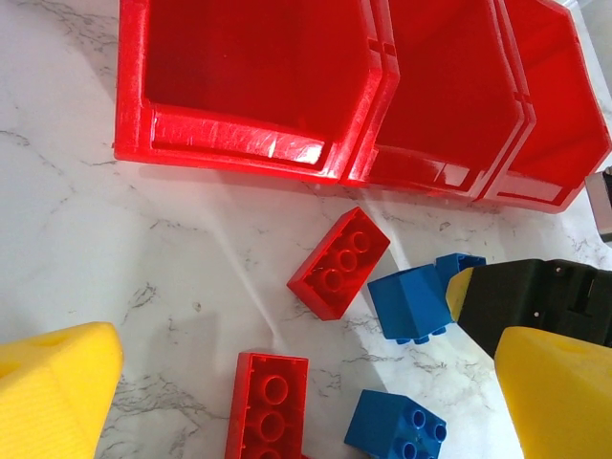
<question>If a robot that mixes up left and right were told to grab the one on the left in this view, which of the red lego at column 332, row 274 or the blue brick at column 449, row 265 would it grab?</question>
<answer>The blue brick</answer>
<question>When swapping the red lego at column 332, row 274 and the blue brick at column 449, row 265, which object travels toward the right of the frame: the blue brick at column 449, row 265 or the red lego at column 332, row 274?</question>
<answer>The red lego</answer>
